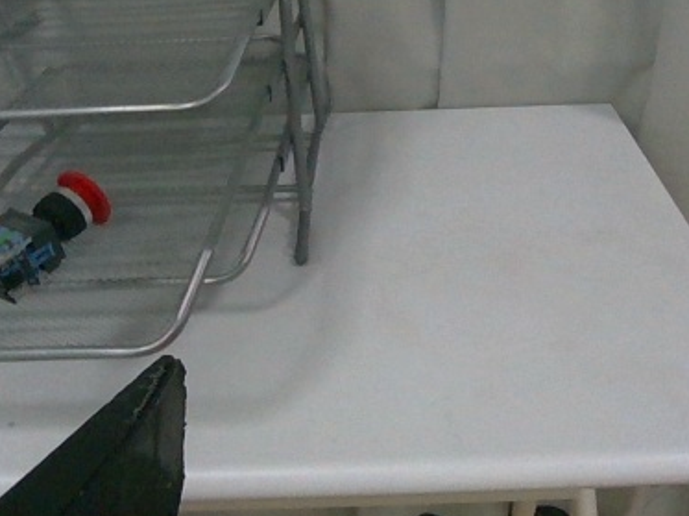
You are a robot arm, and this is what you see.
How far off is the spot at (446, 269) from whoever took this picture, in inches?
22.3 inches, roughly.
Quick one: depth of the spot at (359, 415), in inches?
About 17.9 inches from the camera.
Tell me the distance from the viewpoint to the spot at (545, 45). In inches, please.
28.8 inches, roughly.
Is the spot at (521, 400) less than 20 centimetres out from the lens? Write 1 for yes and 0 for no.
0
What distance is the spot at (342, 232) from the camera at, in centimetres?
It's roughly 61.5 centimetres from the lens.
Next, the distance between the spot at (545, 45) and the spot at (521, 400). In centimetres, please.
The distance is about 42.6 centimetres.
